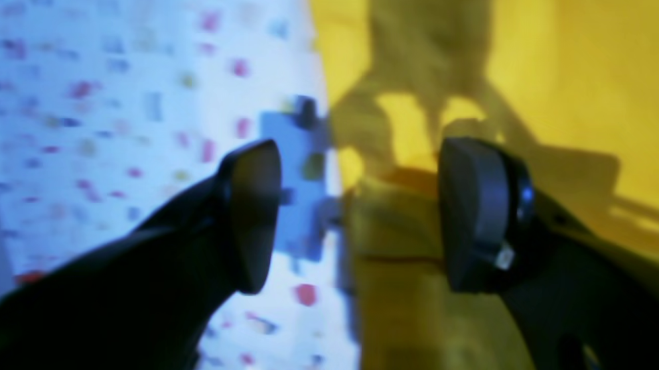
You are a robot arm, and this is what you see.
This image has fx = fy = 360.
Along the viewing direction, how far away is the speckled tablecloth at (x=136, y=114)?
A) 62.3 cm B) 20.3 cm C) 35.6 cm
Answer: B) 20.3 cm
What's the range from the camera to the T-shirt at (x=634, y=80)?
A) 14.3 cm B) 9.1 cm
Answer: B) 9.1 cm
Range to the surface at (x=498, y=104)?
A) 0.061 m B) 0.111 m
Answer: B) 0.111 m
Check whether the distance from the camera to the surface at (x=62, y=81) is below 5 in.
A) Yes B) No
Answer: B) No
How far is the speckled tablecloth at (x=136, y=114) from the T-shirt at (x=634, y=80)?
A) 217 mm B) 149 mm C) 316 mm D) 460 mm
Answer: A) 217 mm
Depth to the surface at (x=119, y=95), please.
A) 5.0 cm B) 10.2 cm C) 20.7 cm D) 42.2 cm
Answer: C) 20.7 cm
